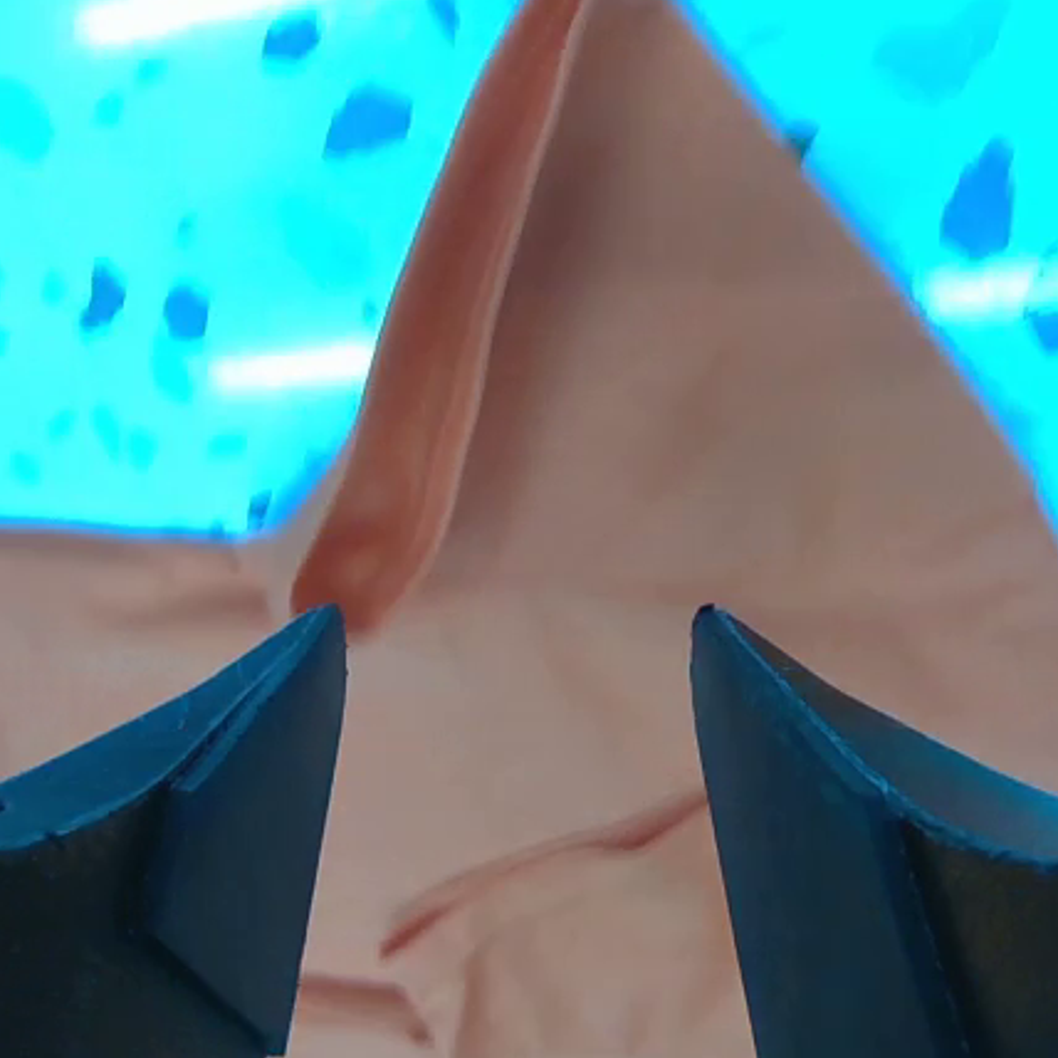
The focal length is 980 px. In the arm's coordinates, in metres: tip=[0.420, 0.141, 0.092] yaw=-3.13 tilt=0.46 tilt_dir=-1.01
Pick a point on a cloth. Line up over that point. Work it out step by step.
Cloth: pixel (656, 396)
Going straight down, the gripper lands at: (605, 433)
Gap right in the image ≈ 0.010 m
Gap up in the image ≈ 0.010 m
Image right, in the arm's axes = (cos(yaw), sin(yaw)) = (cos(-3.13), sin(-3.13)) = (-1.000, -0.012)
Image up, in the arm's axes = (-sin(yaw), cos(yaw)) = (0.012, -1.000)
Move = gap right * image right + gap up * image up = 0.010 * (-1.000, -0.012) + 0.010 * (0.012, -1.000) = (-0.010, -0.010) m
New position = tip + move = (0.420, 0.141) + (-0.010, -0.010) = (0.410, 0.131) m
Length of the move = sqrt((-0.010)^2 + (-0.010)^2) = 0.014 m
Lined up already (within 0.02 m)? 0.014 < 0.02, so yes
